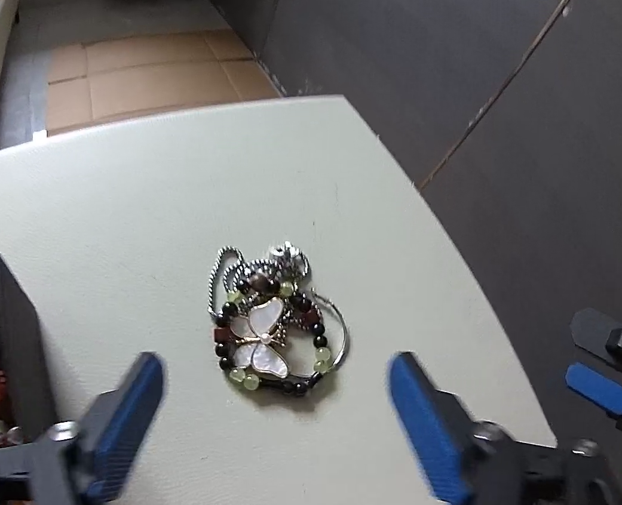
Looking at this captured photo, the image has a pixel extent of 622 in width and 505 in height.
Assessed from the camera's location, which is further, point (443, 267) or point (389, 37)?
point (389, 37)

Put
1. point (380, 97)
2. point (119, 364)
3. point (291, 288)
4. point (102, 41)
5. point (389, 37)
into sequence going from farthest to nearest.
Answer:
point (102, 41) > point (380, 97) > point (389, 37) > point (291, 288) > point (119, 364)

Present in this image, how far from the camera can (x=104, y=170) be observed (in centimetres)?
20.9

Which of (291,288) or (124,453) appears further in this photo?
(291,288)

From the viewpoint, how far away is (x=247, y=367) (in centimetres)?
17.7

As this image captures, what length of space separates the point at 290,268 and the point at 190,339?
0.07 meters

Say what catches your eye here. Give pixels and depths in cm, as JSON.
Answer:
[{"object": "dark wall", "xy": [451, 23], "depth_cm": 53.5}, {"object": "white table", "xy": [164, 202], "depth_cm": 21.3}, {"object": "black open box", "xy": [18, 304], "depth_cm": 12.0}]

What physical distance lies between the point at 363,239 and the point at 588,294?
46.2 cm

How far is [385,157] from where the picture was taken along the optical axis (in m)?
0.30

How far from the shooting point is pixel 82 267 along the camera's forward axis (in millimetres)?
174

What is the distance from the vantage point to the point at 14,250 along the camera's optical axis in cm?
16.1

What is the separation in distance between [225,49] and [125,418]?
4.269ft

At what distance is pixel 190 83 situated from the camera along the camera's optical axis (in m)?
0.95

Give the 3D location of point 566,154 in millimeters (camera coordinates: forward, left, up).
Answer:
(447, -391, 148)

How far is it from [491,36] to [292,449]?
64.0 centimetres

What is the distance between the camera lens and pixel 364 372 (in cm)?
20.1

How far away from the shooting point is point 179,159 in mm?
233

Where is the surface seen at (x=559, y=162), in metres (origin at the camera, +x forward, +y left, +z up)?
(0.460, -0.386, 0.137)
